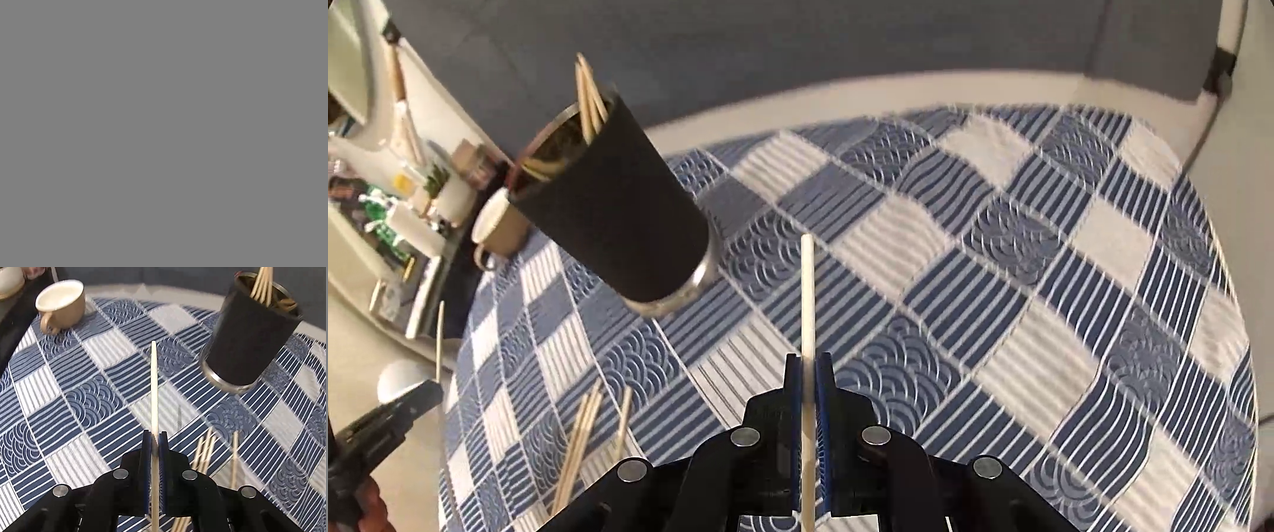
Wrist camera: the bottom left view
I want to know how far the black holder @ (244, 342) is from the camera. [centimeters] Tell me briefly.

From the lens, the black holder @ (244, 342) is about 22.1 centimeters away.

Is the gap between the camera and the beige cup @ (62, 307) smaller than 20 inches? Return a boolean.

True

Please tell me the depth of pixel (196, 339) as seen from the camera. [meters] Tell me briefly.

Relative to the camera, pixel (196, 339) sits at a depth of 0.350 meters.

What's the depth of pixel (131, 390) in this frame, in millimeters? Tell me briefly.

Measured from the camera, pixel (131, 390) is 287 millimeters away.

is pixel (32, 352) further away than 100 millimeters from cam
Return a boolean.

True

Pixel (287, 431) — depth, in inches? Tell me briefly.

Pixel (287, 431) is at a depth of 11.2 inches.

